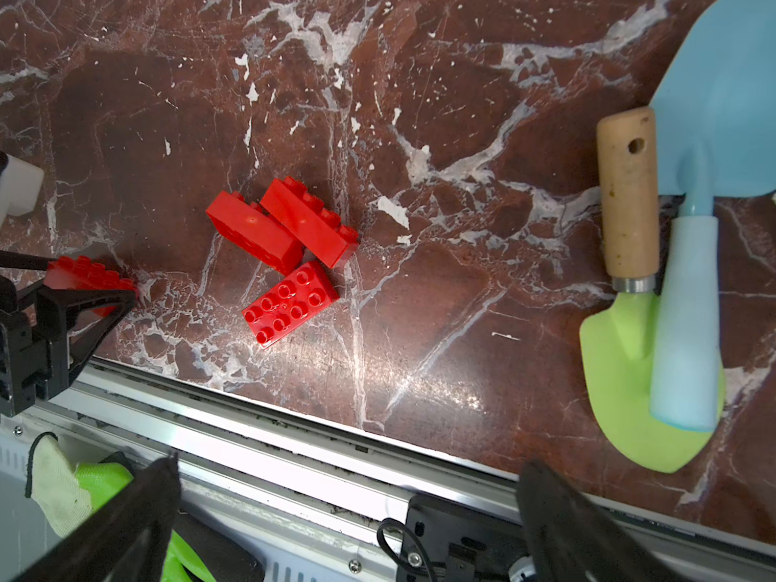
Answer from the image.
Prompt: to get to the light blue scoop at column 725, row 103, which way does the gripper go and how far on each axis
Response: Should be 19.5cm right, 8.2cm up and 12.9cm forward.

Prompt: to get to the wooden handle at column 627, row 131, which way does the gripper go and how far on each axis
Response: Should be 13.9cm right, 7.2cm up and 11.5cm forward.

Prompt: how far sideways is the red lego at column 303, row 295 from the tool tip
Response: My estimate is 2.5cm left.

Prompt: What forward distance along the tool axis separates the fingertips from the red lego at column 303, row 295?
Response: Still 14.6cm.

